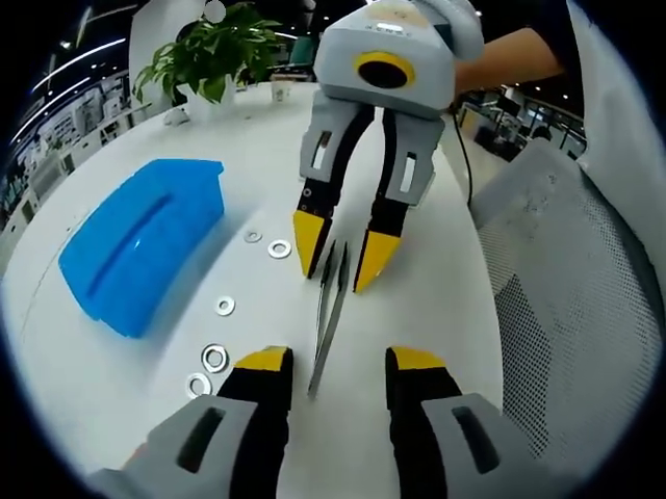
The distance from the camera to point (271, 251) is 0.175 m.
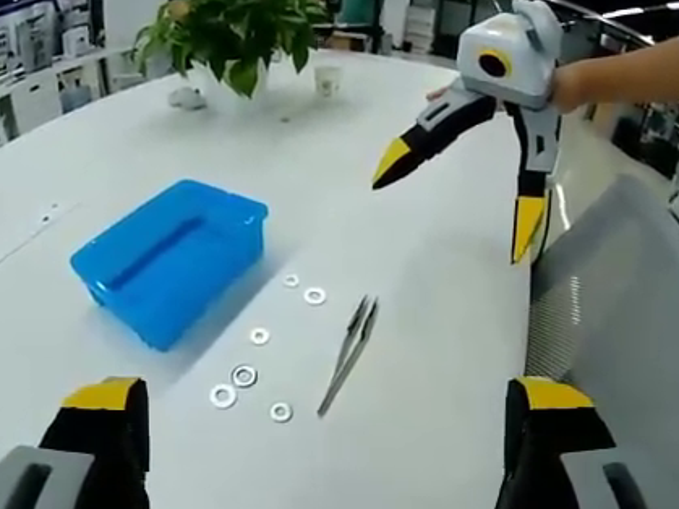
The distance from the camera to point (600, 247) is 0.281 m.
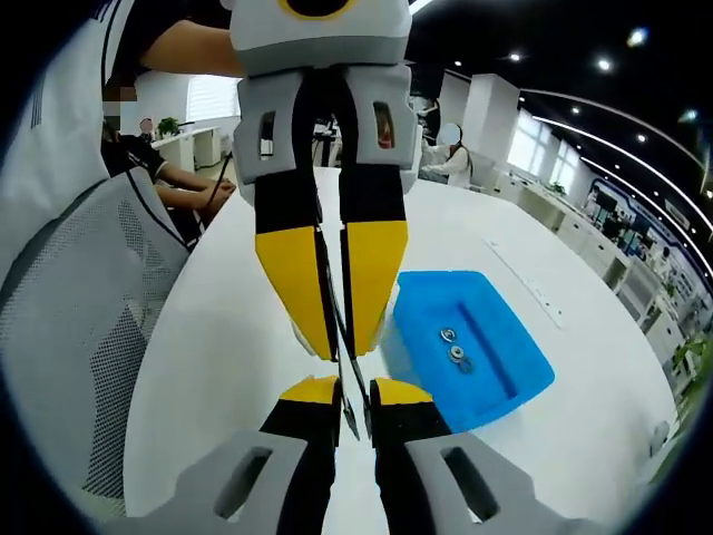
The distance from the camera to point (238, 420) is 0.140 m.
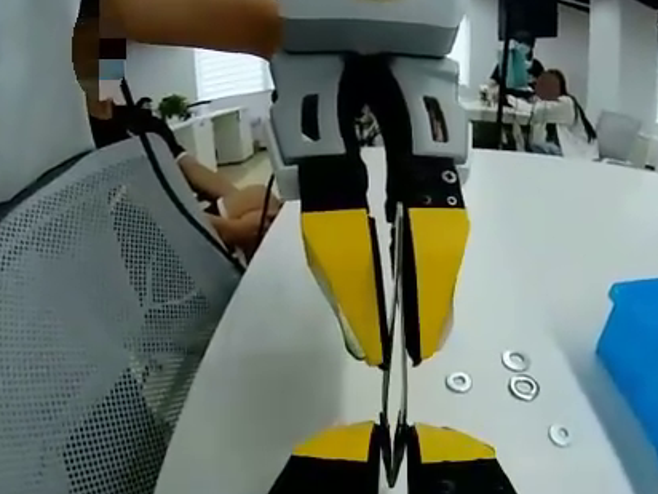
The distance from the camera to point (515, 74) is 1.530 m.
